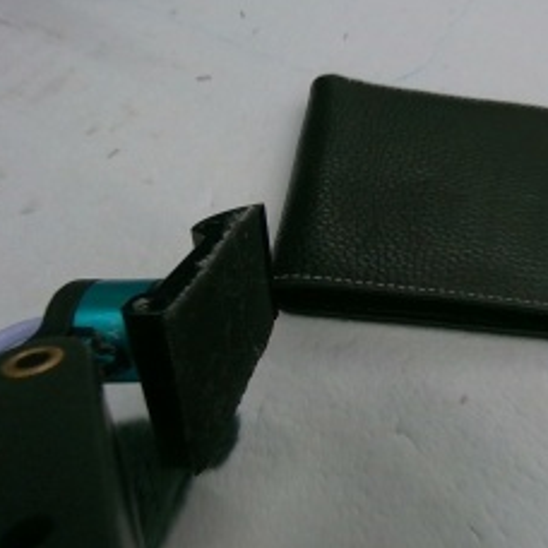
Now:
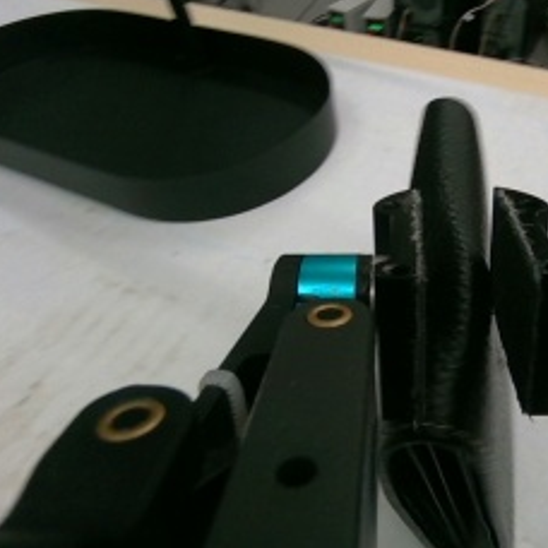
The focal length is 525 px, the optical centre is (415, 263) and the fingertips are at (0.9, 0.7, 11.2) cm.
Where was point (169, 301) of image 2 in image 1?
[52, 37]
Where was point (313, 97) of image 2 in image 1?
out of view
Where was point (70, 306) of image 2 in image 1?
out of view
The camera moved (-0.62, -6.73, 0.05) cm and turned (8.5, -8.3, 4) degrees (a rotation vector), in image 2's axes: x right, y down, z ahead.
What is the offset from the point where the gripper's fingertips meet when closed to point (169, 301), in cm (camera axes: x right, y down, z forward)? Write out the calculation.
Match in image 1: (52, 37)
Lens distortion: small
With the camera's turn undone = (52, 37) rotated by (-8.5, 8.3, -4) degrees = (158, 158)
Parallax in y = 158 − 301 = -143 px
Pixels from centre = 158 − 263 = -105 px
Depth = (focal length × move down − pixels from centre × move ahead) / parallax = (525 × (-6.73) − (-105) × 0.05) / (-143) = (-3533.25 − (-5.25)) / (-143) = -3528 / (-143) = 24.7 cm
Right of the camera = (x − centre x) × depth / focal length = (169 − 415) × 24.7 / 525 = -11.6 cm
Down from the camera = (y − centre y) × depth / focal length = (301 − 263) × 24.7 / 525 = 1.8 cm
Offset = (right, down, depth) − fingertips = (-11.6, 1.8, 24.7) − (0.9, 0.7, 11.2) = (-12.5, 1.1, 13.5) cm
Would the fingertips close on that exact spot? no
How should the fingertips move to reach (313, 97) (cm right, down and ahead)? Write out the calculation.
Match in image 1: out of view, so can't triangulate
Estimated depth ≈ 33.8 cm
Right of the camera = (x − centre x) × depth / focal length = (313 − 415) × 33.8 / 525 = -6.6 cm
Down from the camera = (y − centre y) × depth / focal length = (97 − 263) × 33.8 / 525 = -10.7 cm
Offset = (right, down, depth) − fingertips = (-6.6, -10.7, 33.8) − (0.9, 0.7, 11.2) = (-7.5, -11.4, 22.6) cm
Would the fingertips close on that exact spot? no
